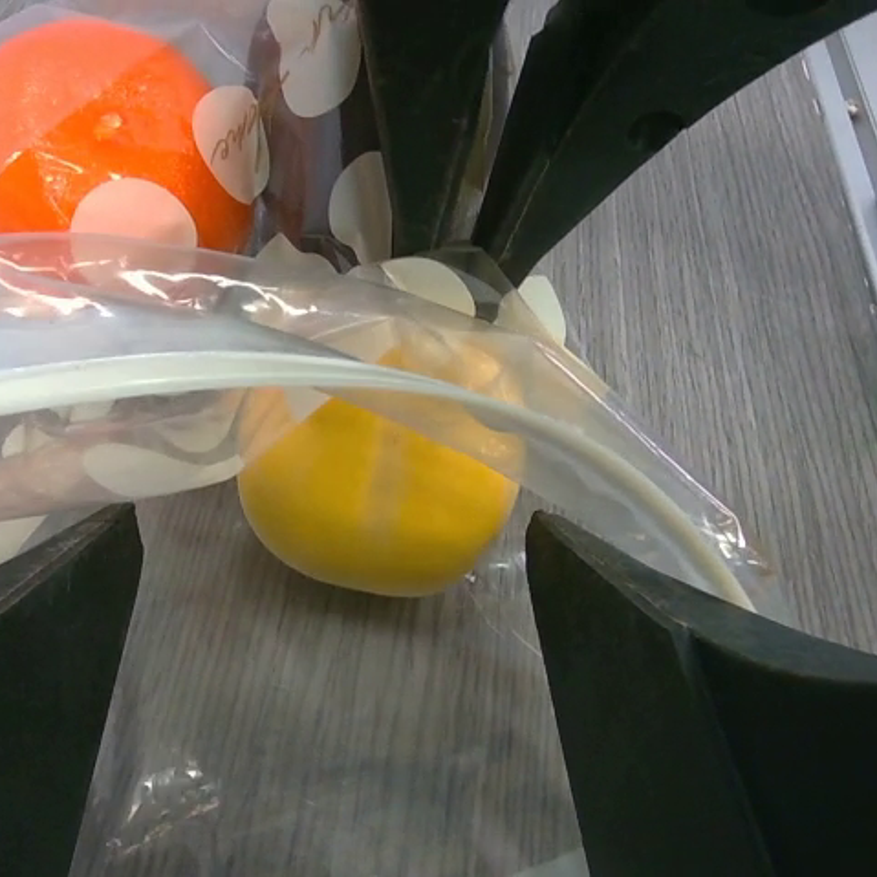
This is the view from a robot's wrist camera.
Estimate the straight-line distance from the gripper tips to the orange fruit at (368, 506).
0.7in
